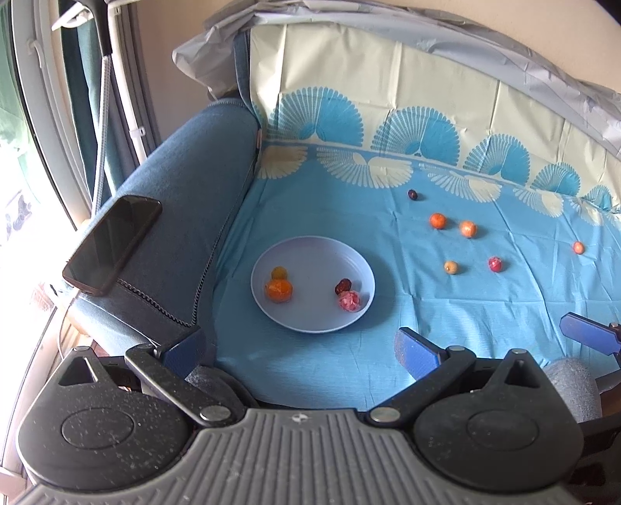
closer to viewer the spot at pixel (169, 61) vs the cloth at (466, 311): the cloth at (466, 311)
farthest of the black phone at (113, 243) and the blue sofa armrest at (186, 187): the blue sofa armrest
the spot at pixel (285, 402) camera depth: 0.348 m
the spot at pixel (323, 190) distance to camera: 0.671 m
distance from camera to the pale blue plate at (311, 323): 0.420 m
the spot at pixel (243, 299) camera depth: 0.444 m
